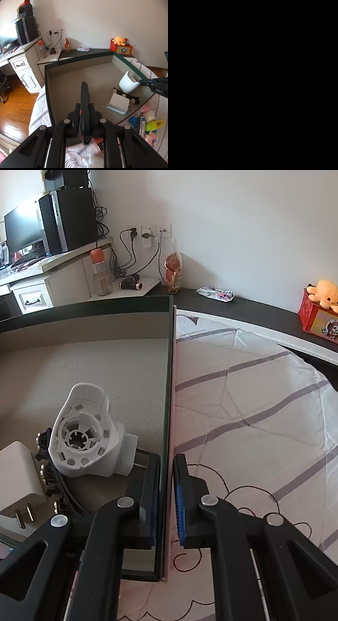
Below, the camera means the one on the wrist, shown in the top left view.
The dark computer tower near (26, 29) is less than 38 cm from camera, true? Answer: No.
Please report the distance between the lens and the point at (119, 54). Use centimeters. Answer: 109.3 cm.
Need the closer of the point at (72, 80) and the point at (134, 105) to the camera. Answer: The point at (134, 105).
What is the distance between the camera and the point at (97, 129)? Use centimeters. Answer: 6.5 cm.
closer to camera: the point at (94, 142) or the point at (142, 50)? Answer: The point at (94, 142).
